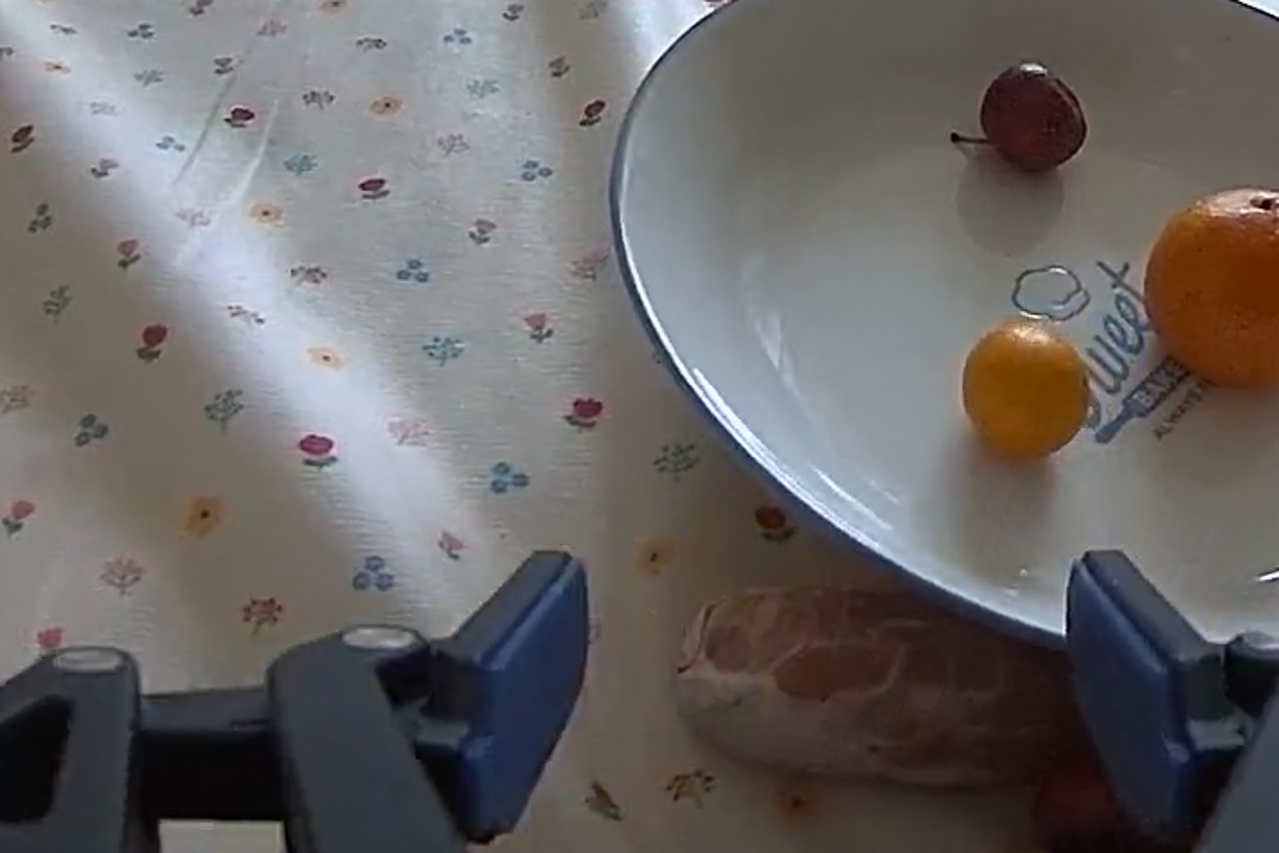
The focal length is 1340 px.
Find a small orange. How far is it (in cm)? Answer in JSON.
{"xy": [1022, 389], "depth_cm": 24.2}
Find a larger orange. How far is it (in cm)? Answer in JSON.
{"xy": [1245, 287], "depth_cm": 25.8}
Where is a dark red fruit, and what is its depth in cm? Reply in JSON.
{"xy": [1031, 116], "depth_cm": 30.3}
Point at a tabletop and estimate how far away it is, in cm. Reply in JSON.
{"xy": [92, 213], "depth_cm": 25.1}
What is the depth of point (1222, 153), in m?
0.320
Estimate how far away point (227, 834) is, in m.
0.175
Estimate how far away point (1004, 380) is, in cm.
24.3
